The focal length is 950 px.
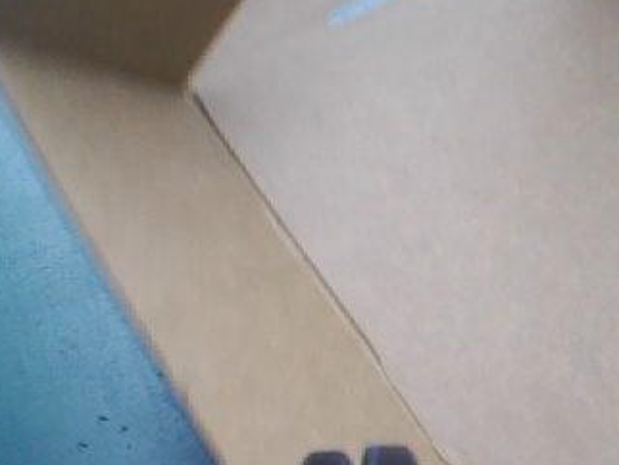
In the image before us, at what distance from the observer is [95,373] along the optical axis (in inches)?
16.22

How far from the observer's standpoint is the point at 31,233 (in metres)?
0.473

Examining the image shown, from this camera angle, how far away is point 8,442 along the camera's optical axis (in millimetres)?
390

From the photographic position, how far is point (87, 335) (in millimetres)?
427

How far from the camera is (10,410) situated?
40.1 centimetres

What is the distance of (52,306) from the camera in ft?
1.443

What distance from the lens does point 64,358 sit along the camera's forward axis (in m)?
0.418

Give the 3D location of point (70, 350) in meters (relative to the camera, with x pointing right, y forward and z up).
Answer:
(-0.105, 0.422, -0.052)

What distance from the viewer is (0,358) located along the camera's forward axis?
420mm

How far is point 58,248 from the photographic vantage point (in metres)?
0.465

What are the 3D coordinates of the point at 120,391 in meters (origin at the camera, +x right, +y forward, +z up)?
(-0.080, 0.405, -0.068)
